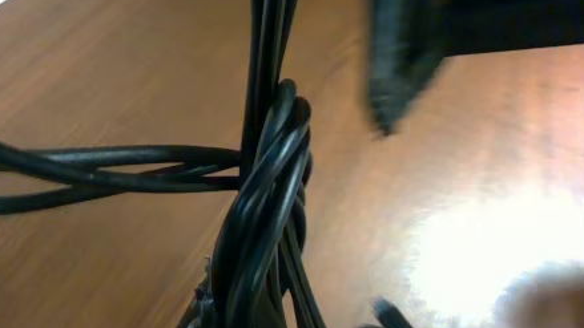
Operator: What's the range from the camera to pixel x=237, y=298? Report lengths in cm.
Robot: Around 8.1 cm.
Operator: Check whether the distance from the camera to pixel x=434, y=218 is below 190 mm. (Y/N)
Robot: N.
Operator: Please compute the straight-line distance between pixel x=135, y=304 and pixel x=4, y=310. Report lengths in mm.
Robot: Around 98 mm.
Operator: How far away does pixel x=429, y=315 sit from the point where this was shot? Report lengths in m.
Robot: Around 0.379 m.
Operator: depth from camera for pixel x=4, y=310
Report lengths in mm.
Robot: Around 308 mm.
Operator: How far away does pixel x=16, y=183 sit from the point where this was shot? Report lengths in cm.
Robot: Around 36.8 cm.
